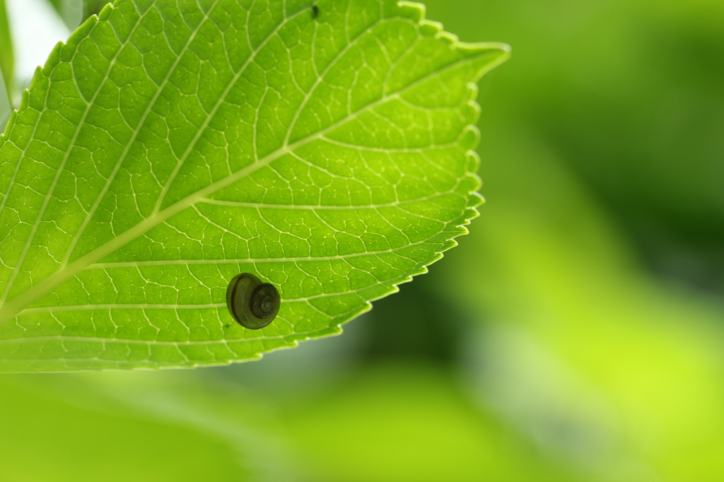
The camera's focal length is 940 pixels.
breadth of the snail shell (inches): 0.5
